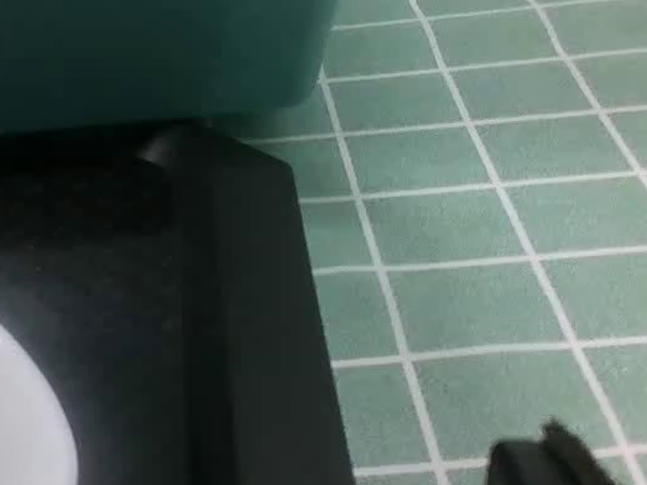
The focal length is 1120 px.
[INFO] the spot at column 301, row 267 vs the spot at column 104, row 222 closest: The spot at column 301, row 267.
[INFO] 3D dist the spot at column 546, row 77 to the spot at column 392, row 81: 6.0 cm.
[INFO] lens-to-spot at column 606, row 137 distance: 41.9 cm.
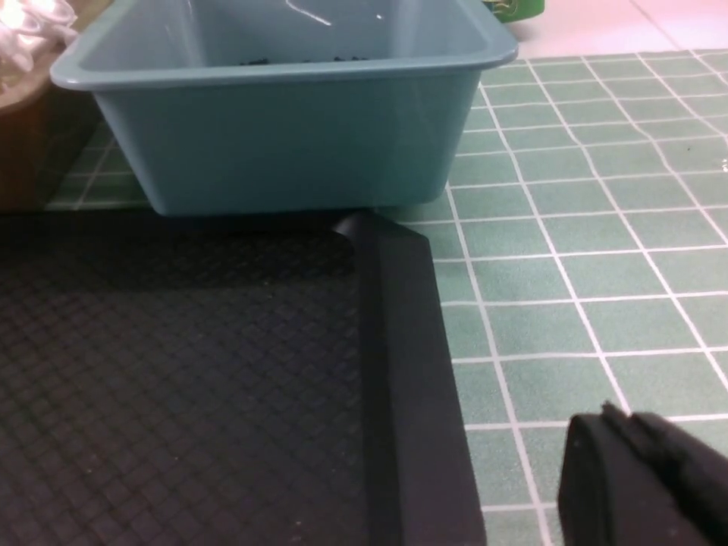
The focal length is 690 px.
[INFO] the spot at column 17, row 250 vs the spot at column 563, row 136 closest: The spot at column 17, row 250.
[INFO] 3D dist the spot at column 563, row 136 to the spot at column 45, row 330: 36.4 cm.
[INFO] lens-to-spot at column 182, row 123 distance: 34.4 cm.
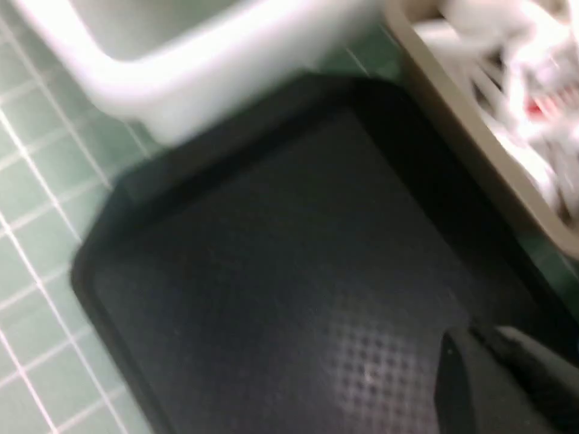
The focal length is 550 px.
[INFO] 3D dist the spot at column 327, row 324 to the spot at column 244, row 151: 14.6 cm.
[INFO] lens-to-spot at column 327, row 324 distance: 40.9 cm.
